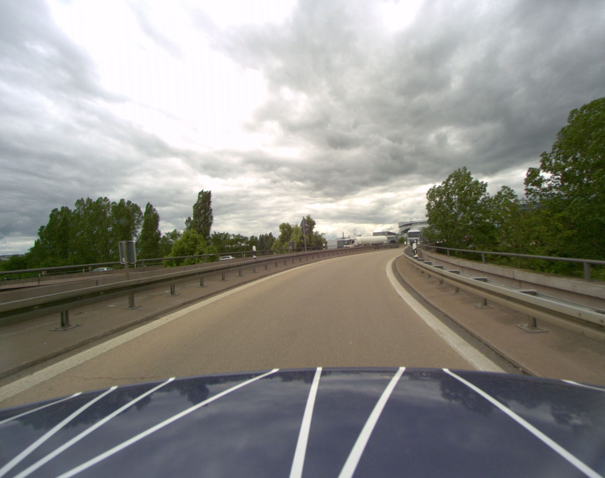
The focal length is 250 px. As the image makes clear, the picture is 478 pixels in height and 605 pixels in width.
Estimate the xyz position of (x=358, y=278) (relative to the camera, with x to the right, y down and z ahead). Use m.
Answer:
(2.42, 1.67, 10.07)

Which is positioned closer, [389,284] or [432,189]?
[389,284]

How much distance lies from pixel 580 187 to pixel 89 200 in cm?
10284

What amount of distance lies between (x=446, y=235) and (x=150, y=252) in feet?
193

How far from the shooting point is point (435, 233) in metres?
37.1

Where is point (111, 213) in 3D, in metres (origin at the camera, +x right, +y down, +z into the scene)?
(-50.89, -6.67, 70.57)

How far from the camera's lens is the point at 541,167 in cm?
3099

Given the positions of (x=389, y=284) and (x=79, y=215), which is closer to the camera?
(x=389, y=284)

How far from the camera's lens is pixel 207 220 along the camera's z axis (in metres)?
56.6

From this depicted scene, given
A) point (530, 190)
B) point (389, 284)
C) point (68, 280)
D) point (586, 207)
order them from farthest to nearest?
point (68, 280), point (530, 190), point (586, 207), point (389, 284)

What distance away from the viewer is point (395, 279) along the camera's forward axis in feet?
31.4

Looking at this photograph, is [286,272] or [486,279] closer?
[486,279]

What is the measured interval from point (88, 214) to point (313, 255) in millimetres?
82084

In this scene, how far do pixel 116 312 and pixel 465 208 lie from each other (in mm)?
38152

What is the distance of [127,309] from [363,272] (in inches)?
368

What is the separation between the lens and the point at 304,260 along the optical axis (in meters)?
21.1

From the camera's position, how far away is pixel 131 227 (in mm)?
60474

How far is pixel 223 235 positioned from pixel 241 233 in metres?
3.66

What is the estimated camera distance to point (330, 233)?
1330 inches

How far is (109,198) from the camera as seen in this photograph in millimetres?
72115

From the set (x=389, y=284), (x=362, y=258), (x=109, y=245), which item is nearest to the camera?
(x=389, y=284)

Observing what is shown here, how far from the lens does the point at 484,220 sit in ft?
110

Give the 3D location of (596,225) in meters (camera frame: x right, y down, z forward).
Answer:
(31.85, -1.43, 24.18)
